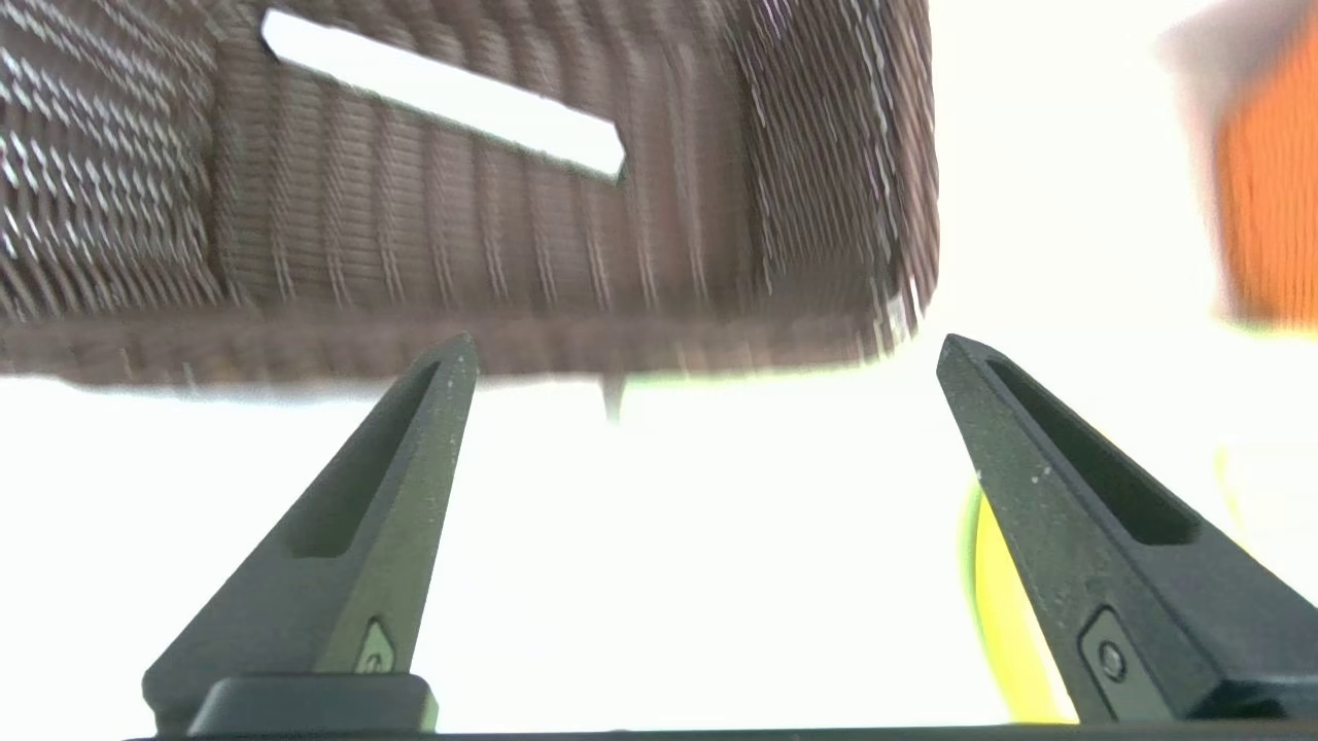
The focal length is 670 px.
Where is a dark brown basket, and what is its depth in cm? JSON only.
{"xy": [803, 185], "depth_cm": 27.0}
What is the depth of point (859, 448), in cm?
30.4
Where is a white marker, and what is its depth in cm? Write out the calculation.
Location: (443, 95)
Opposite edges: (434, 119), (452, 66)
Size in pixels = √((452 − 434)² + (119 − 66)²) = 56 px
Real size ≈ 2.6 cm
Distance = focal length × real size / size in pixels = 670 × 2.6 / 56 = 31.1 cm
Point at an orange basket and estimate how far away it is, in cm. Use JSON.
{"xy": [1272, 196], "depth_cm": 32.6}
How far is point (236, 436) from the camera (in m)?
0.273
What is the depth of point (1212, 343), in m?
0.335
